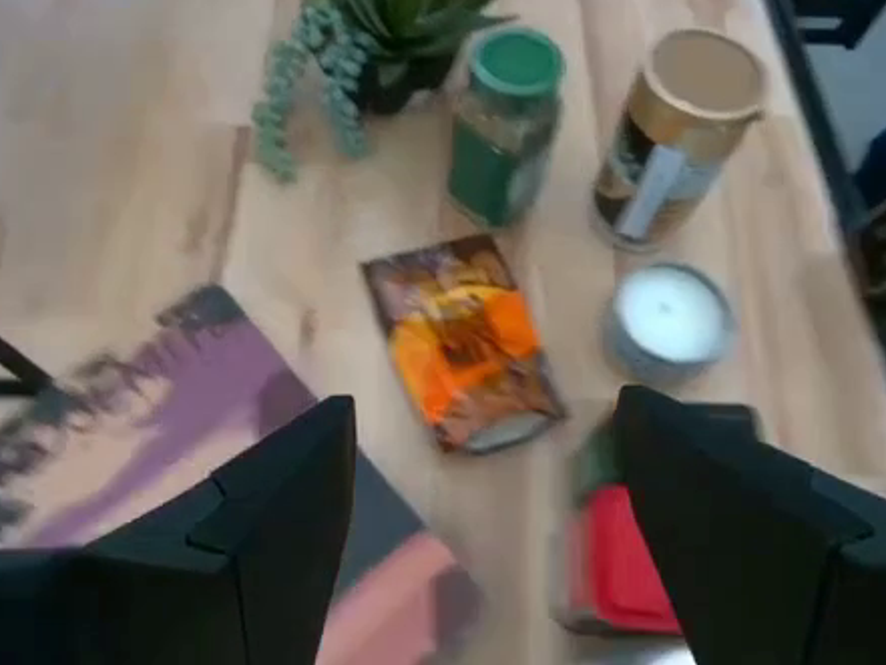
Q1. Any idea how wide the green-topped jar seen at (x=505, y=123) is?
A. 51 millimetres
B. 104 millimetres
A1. A.

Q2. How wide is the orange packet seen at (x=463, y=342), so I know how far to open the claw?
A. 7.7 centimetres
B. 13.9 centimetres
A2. A.

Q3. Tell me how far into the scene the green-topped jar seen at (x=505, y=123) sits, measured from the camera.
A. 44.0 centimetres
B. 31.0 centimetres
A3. B.

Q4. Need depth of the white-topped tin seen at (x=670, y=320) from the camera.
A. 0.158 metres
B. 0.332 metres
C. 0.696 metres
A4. B.

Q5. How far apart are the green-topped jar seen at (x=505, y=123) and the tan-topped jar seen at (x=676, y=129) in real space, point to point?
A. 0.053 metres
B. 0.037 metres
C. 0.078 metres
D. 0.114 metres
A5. C.

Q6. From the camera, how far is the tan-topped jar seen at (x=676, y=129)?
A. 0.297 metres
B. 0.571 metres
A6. A.

